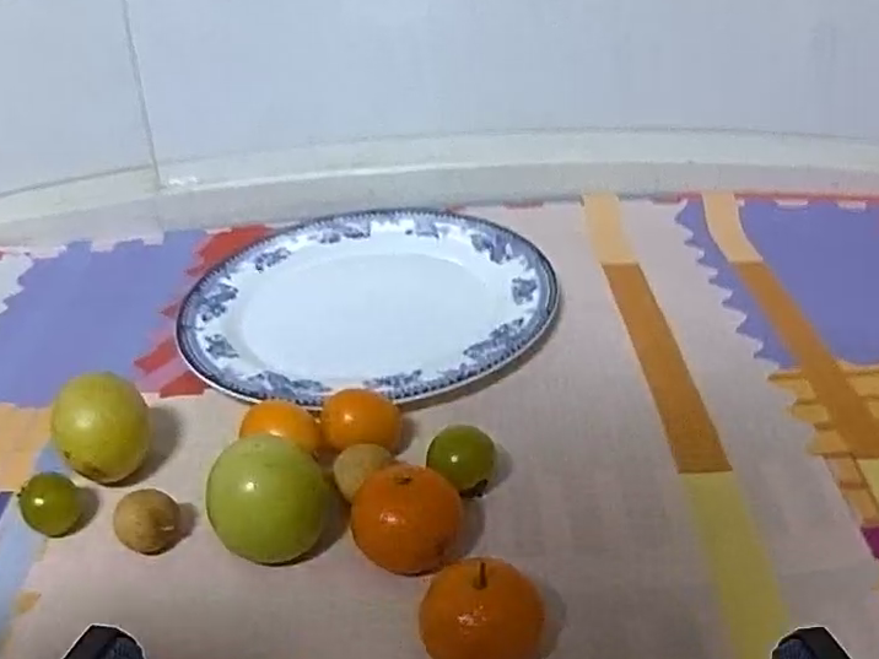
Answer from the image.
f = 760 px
I'm curious, is the green apple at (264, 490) wider than 6 cm?
A. Yes
B. No
B.

Toward the blue-patterned plate at (415, 307) in the image: is the green apple moved up or down?
A. down
B. up
B.

Does the green apple appear to the left or to the right of the blue-patterned plate at (415, 307) in the frame?
A. left
B. right
A.

